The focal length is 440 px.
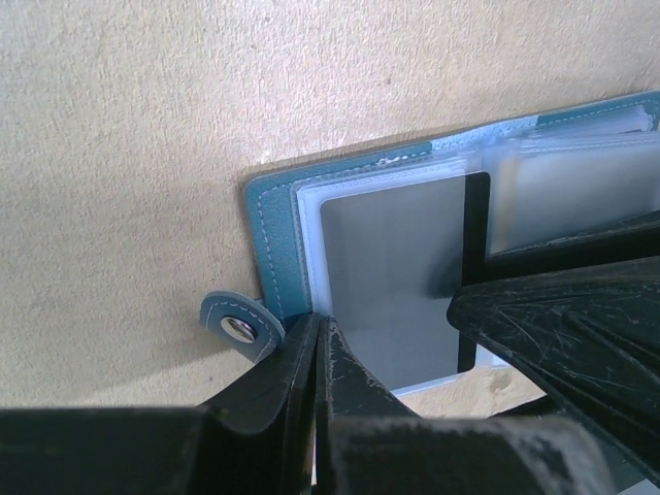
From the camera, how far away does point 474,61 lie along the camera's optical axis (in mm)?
133

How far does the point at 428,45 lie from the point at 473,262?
7.1 cm

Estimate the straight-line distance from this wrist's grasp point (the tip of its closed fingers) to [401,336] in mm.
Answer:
33

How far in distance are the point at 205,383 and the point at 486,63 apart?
138 millimetres

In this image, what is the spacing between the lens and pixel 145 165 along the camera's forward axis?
0.114 meters

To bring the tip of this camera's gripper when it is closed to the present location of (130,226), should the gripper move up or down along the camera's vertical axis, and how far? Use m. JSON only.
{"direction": "up", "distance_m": 0.031}

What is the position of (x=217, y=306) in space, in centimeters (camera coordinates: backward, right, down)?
(-13.5, -3.4, 1.8)

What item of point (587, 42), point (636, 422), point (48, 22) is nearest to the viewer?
point (48, 22)

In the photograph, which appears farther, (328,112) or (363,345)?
(363,345)

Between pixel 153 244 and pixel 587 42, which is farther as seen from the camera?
pixel 587 42

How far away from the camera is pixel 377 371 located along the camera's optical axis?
6.57 inches

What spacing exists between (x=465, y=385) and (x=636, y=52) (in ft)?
0.498

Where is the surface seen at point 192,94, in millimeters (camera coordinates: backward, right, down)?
(-110, -34, -38)

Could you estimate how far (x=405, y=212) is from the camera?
5.40 inches

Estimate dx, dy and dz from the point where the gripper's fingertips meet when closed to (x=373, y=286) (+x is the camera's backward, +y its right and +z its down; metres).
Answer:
(0.001, 0.018, -0.013)

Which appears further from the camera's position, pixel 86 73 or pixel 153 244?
pixel 153 244

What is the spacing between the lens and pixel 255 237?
0.130 meters

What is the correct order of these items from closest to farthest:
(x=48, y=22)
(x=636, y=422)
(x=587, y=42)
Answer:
(x=48, y=22)
(x=636, y=422)
(x=587, y=42)

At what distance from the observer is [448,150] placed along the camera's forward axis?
0.140 m

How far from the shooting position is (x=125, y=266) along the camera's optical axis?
124 mm

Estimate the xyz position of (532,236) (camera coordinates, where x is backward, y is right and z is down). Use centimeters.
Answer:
(-15.3, 7.1, -0.4)

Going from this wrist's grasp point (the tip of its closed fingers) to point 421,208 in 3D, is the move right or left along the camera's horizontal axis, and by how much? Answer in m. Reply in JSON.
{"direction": "right", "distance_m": 0.032}

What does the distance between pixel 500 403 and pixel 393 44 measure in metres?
0.186

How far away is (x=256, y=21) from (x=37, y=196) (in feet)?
0.223

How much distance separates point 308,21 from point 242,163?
0.132 feet

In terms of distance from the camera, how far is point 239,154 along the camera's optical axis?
4.76 inches

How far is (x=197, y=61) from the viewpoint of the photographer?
0.107 meters
